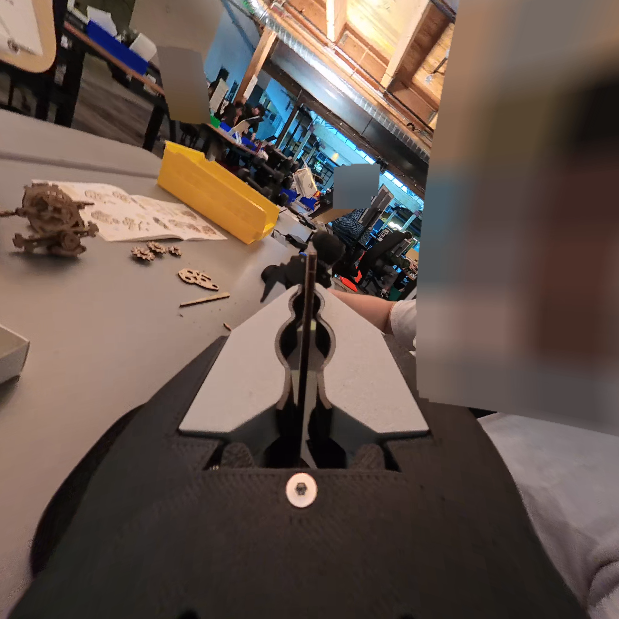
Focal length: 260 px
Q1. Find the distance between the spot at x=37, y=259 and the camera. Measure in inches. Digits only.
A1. 10.6

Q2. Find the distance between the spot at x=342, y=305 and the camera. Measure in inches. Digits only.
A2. 4.4

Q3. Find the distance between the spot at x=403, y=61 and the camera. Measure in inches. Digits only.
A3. 177.2

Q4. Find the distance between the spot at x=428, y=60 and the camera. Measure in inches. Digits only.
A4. 164.0

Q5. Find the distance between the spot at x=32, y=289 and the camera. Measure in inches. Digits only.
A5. 9.4

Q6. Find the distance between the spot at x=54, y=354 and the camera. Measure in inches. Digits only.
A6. 8.2

